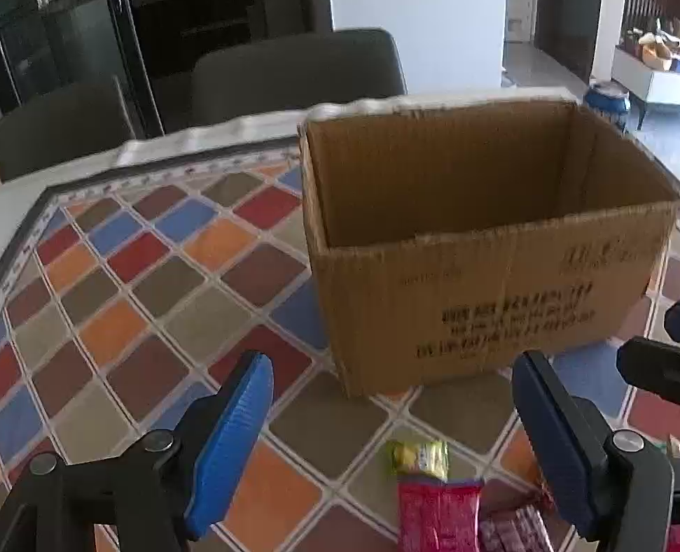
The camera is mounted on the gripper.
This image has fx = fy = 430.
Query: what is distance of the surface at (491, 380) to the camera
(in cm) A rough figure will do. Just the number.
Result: 31
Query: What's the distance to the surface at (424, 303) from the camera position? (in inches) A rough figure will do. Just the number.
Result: 9
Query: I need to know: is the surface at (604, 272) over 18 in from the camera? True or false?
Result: False.
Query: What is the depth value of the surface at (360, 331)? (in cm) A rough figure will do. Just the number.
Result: 25
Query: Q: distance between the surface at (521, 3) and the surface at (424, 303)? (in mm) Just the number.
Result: 3632
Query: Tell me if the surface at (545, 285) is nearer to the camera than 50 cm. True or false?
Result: True.
